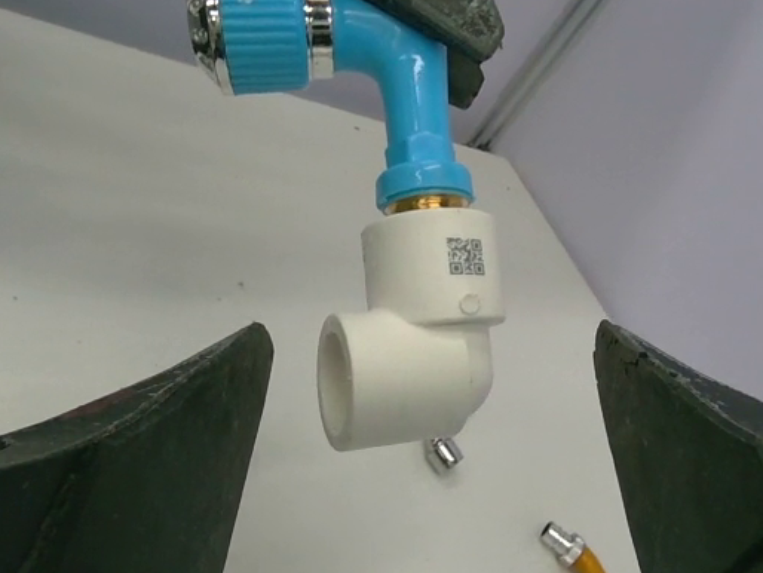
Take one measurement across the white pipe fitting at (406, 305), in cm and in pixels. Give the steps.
Real size ≈ 5.8 cm
Edges: (398, 214), (419, 439)
Size in the image = √((419 - 398)² + (439 - 214)²) = 226 px
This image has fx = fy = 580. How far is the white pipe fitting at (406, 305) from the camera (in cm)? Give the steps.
Depth = focal length × real size / size in the image = 580 × 5.8 / 226 = 14.9 cm
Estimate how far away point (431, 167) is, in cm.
15.6
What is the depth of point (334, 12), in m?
0.157
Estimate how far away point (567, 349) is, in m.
0.642
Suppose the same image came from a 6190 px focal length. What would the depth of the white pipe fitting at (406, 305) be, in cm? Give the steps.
Depth = focal length × real size / size in the image = 6190 × 5.8 / 226 = 158.9 cm
